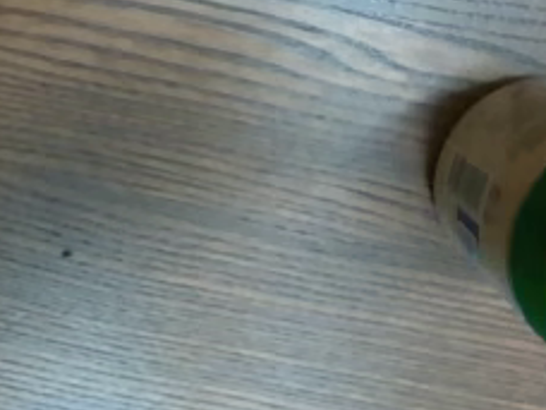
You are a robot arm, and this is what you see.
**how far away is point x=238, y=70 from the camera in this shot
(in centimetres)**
24.5 centimetres

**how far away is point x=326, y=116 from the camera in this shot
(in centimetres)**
25.3 centimetres

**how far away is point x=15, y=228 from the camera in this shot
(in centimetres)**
25.2 centimetres

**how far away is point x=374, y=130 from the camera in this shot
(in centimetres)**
25.7 centimetres

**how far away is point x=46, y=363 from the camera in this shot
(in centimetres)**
26.9 centimetres

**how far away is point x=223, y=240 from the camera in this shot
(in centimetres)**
26.3 centimetres

